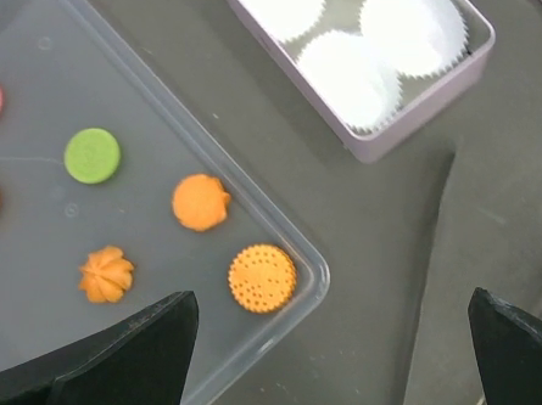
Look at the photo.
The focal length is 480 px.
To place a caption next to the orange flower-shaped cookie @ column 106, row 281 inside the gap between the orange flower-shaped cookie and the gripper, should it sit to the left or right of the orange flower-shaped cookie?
right

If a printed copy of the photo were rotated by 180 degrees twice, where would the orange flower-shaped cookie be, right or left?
left

